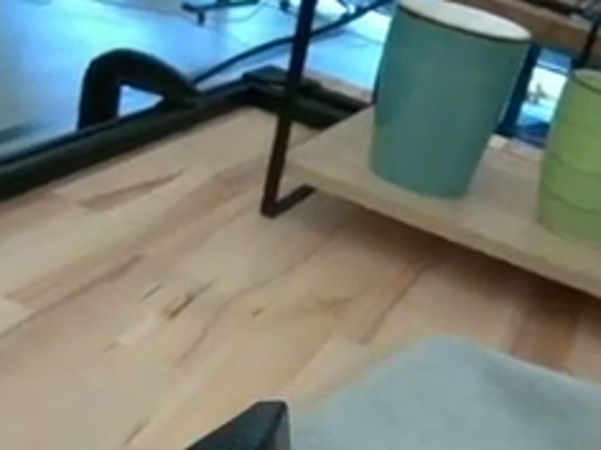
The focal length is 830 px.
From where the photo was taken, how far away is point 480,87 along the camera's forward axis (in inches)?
21.34

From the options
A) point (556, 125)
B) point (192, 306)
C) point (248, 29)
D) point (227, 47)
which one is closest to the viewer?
point (192, 306)

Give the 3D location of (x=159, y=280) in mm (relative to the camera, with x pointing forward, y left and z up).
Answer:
(492, 81, -34)

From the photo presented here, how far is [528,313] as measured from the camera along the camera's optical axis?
55.0cm

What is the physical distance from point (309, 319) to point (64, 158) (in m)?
0.220

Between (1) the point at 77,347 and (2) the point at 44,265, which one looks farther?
(2) the point at 44,265

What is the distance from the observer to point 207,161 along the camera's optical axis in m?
0.670

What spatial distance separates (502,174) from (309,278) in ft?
0.711

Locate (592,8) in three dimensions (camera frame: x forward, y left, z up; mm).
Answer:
(2066, -739, 546)

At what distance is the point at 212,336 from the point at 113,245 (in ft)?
0.349

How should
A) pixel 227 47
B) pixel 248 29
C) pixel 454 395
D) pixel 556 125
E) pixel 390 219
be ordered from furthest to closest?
pixel 248 29, pixel 227 47, pixel 390 219, pixel 556 125, pixel 454 395

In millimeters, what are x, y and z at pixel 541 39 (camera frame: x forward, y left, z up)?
(1899, -559, 429)

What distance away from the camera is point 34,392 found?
0.381m

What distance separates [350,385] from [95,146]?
308 millimetres

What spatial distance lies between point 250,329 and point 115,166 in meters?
0.218

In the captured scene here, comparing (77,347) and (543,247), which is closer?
(77,347)

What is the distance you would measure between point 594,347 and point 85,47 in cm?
351.1

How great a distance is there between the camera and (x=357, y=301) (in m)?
0.518

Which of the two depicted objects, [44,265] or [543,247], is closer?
[44,265]

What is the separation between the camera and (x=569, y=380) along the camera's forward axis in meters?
0.407

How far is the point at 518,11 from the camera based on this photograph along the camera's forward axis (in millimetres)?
1927

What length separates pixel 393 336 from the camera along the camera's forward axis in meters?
0.488

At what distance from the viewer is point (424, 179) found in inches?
22.72
